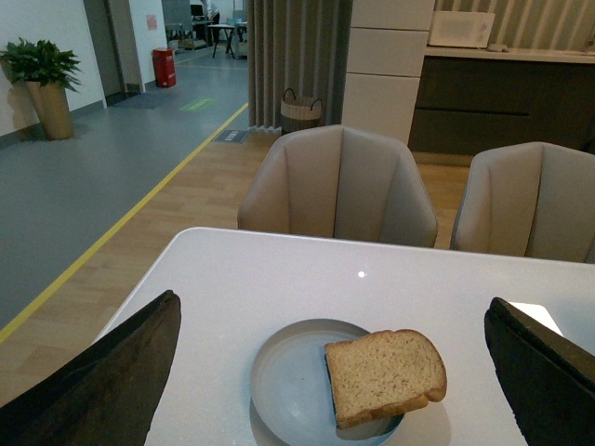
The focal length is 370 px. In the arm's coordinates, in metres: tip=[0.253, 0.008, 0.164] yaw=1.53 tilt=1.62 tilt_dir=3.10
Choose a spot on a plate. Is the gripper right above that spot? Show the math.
Plate: pixel (289, 381)
Where the gripper would land: below the picture
Gap right in the picture: about -0.006 m
Gap up in the picture: about 0.254 m
Picture right, in the arm's axes = (cos(yaw), sin(yaw)) = (cos(1.53), sin(1.53)) = (0.041, 0.999)
Picture up, in the arm's axes = (-sin(yaw), cos(yaw)) = (-0.999, 0.041)
Move = gap right * picture right + gap up * picture up = -0.006 * (0.041, 0.999) + 0.254 * (-0.999, 0.041) = (-0.254, 0.004) m
Goal = tip + move = (0.253, 0.008) + (-0.254, 0.004) = (-0.001, 0.012) m
Distance to move = sqrt((-0.254)^2 + 0.004^2) = 0.254 m
Lined up (within 0.02 m)? 0.254 >= 0.02, so no
